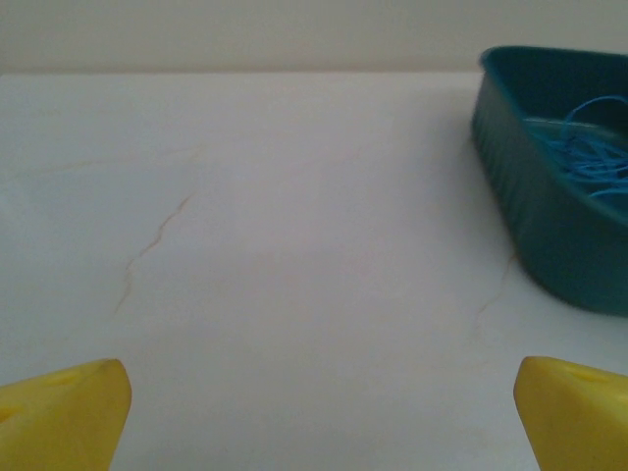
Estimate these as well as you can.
<question>depth from camera for the spot at pixel <257, 177>
I need it in centimetres. Use a full sentence.</question>
<answer>From the viewpoint of this photo, the spot at pixel <257, 177> is 27.8 cm away.</answer>
<question>How far away from the viewer does the spot at pixel <129, 423> sit, in centimetres? Use a full sentence.</question>
<answer>The estimated depth of the spot at pixel <129, 423> from the camera is 15.2 cm.</answer>
<question>What's the z-distance of the spot at pixel <605, 292> from the camera, in centimetres? Use a full sentence.</question>
<answer>The estimated depth of the spot at pixel <605, 292> from the camera is 18.6 cm.</answer>
